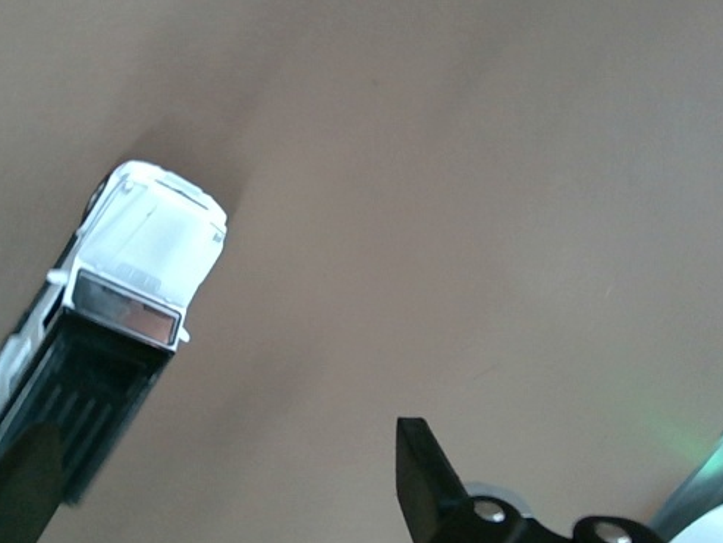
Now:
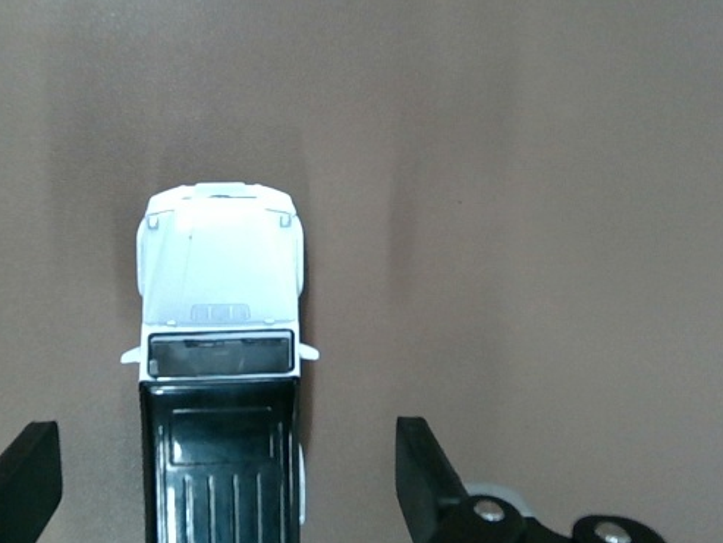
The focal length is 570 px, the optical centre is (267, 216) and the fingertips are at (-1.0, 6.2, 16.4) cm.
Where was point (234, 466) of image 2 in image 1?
[95, 391]
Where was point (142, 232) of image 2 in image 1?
[114, 188]
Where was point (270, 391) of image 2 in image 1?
[151, 353]
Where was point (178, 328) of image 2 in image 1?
[101, 273]
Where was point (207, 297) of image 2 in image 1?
[136, 262]
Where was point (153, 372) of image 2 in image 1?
[74, 300]
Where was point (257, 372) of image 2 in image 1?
[145, 334]
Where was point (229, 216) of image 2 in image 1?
[183, 213]
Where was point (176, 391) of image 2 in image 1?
[85, 322]
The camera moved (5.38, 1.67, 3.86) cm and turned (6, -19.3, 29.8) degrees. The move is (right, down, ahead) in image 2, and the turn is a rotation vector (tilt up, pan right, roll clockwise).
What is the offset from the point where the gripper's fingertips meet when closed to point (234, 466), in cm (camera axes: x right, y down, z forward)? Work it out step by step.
Same point in image 1: (95, 391)
Lens distortion: small
With the camera's turn undone = (95, 391) rotated by (-6, 19.3, -29.8) degrees = (408, 469)
Shift in x = 408 - 234 = 174 px
Pixels from centre = 408 - 267 = 141 px
Depth = (focal length * move right - pixels from centre * move ahead) / shift = (570 * 5.38 - 141 * 3.86) / 174 = (3066.6 - 544.26) / 174 = 2522.34 / 174 = 14.5 cm
Right of the camera = (x - centre x) * depth / focal length = (234 - 267) * 14.5 / 570 = -0.8 cm
Down from the camera = (y - centre y) * depth / focal length = (466 - 216) * 14.5 / 570 = 6.4 cm
From the fingertips = (right, down, depth) - fingertips = (-0.8, 6.4, 14.5) - (-1.0, 6.2, 16.4) = (0.2, 0.2, -1.9) cm
Between the fingers? yes
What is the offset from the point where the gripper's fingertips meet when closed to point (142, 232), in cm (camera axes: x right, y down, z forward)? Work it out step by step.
Same point in image 1: (114, 188)
Lens distortion: small
With the camera's turn undone = (114, 188) rotated by (-6, 19.3, -29.8) degrees = (322, 275)
Shift in x = 322 - 142 = 180 px
Pixels from centre = 322 - 267 = 55 px
Depth = (focal length * move right - pixels from centre * move ahead) / shift = (570 * 5.38 - 55 * 3.86) / 180 = (3066.6 - 212.3) / 180 = 2854.3 / 180 = 15.9 cm
Right of the camera = (x - centre x) * depth / focal length = (142 - 267) * 15.9 / 570 = -3.5 cm
Down from the camera = (y - centre y) * depth / focal length = (232 - 216) * 15.9 / 570 = 0.4 cm
From the fingertips = (right, down, depth) - fingertips = (-3.5, 0.4, 15.9) - (-1.0, 6.2, 16.4) = (-2.5, -5.8, -0.5) cm
Between the fingers? no
